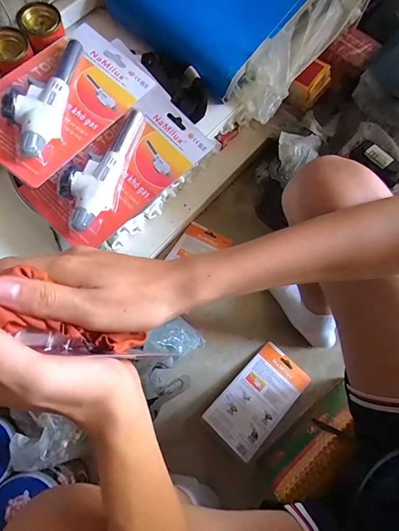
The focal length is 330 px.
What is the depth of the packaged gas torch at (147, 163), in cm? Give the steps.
Edge pixels: (50, 224), (185, 116)
Physical size ≈ 21.1 cm
Size in the image = √((185 - 50)² + (224 - 116)²) = 173 px
Distance from the camera = focal length · physical size / size in the image = 330 · 21.1 / 173 = 40.2 cm
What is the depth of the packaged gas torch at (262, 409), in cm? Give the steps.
Edge pixels: (294, 362), (223, 441)
Physical size ≈ 22.2 cm
Size in the image = √((294 - 223)² + (441 - 362)²) = 106 px
Distance from the camera = focal length · physical size / size in the image = 330 · 22.2 / 106 = 69.1 cm
